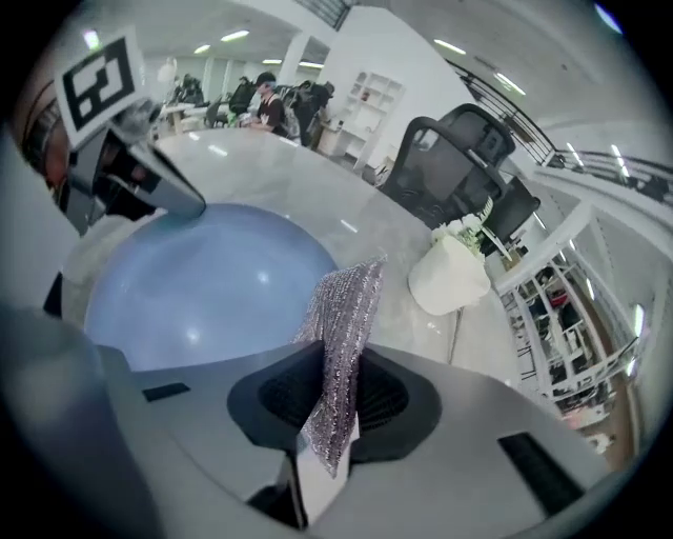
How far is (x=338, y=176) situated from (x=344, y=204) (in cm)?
15.9

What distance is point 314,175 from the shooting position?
379mm

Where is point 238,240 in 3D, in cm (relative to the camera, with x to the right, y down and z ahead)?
(-11.8, -2.9, 17.0)

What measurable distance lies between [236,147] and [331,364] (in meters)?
0.562

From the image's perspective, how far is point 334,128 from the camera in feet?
9.114

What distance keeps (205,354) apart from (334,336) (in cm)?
11.5

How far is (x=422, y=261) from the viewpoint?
227 millimetres

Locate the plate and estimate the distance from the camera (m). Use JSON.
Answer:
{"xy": [194, 279], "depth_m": 0.132}

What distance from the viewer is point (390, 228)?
0.335 metres

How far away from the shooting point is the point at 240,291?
0.479 ft

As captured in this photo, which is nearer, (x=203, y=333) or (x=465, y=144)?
(x=203, y=333)

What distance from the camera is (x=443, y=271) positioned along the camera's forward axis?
7.15 inches

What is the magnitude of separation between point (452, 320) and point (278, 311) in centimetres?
27.1

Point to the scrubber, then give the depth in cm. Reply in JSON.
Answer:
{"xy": [342, 331], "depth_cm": 8.9}

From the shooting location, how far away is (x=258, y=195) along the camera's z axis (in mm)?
253

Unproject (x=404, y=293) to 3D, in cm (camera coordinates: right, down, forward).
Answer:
(10.0, 4.2, 22.9)

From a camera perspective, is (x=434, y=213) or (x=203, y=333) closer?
(x=203, y=333)

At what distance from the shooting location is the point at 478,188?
0.498m

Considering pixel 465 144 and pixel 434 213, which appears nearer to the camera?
pixel 465 144
